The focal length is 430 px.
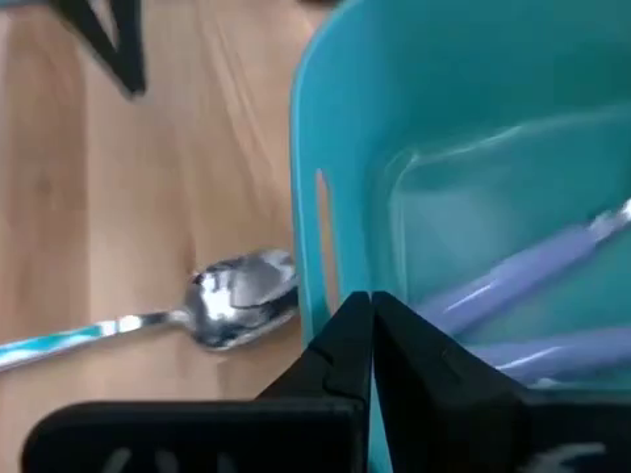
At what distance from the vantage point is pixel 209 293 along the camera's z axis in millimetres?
163

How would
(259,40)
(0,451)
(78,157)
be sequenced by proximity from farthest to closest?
(259,40) > (78,157) > (0,451)

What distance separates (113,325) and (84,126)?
11.5cm

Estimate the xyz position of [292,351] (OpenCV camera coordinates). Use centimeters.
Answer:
(-0.9, 4.5, 16.8)

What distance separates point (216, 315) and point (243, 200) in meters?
0.064

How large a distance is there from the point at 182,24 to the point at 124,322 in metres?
0.197

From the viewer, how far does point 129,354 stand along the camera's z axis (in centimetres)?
16.4

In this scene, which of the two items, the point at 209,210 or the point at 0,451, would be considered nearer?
the point at 0,451

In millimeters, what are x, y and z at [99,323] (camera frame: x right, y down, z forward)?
(-82, 33, 165)

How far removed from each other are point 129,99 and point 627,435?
254 mm

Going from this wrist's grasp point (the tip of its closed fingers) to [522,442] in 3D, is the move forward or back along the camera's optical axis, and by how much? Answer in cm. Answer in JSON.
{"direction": "back", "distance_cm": 7.2}

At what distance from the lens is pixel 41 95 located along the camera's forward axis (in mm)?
232

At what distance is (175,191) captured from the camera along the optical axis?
0.204 m

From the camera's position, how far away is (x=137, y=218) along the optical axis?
0.642ft

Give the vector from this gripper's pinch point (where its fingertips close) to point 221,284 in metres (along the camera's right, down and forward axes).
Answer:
(-0.050, 0.000, 0.055)

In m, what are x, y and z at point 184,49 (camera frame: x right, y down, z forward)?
(-0.078, -0.113, 0.259)

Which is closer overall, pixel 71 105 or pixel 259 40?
pixel 71 105

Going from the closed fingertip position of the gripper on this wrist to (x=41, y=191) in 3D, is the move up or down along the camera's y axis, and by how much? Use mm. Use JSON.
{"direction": "up", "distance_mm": 40}

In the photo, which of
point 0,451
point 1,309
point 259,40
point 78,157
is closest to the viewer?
point 0,451

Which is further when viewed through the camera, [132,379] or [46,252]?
[46,252]

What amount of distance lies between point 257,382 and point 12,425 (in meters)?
0.084

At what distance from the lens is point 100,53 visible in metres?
0.166

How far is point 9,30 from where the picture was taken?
258 millimetres

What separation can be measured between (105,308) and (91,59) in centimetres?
15.8

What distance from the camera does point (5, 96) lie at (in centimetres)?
23.0

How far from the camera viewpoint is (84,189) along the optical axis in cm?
20.2

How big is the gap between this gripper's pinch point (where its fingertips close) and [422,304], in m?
0.071
